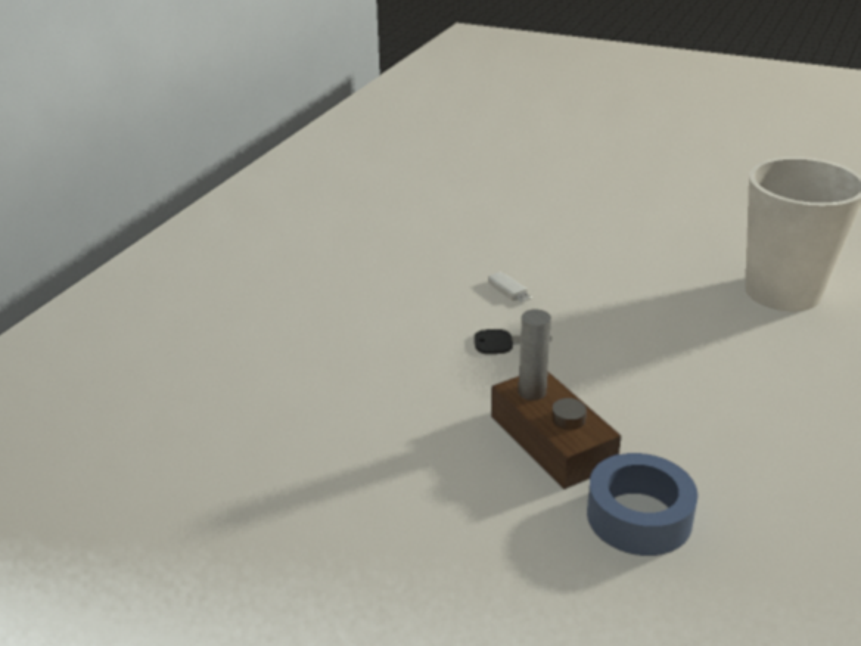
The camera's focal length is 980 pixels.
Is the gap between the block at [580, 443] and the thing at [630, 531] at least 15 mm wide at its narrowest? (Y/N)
N
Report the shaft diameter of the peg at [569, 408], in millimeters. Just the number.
17
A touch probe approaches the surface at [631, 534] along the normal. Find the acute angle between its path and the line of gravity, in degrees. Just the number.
90
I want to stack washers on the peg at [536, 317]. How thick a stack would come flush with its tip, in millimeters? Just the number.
47
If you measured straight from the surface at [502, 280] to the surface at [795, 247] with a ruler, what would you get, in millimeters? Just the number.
176
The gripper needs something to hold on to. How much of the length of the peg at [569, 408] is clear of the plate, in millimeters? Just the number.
7
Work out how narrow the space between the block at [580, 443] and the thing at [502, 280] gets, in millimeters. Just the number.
93
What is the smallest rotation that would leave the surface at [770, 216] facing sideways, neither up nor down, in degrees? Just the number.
7
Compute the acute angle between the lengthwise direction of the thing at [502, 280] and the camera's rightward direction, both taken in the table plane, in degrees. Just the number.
56
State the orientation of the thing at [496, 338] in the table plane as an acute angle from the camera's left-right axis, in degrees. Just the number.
4
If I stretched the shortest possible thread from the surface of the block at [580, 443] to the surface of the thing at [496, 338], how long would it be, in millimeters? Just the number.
45
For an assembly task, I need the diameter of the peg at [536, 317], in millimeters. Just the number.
15
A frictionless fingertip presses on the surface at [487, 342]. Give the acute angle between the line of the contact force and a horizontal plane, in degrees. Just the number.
87
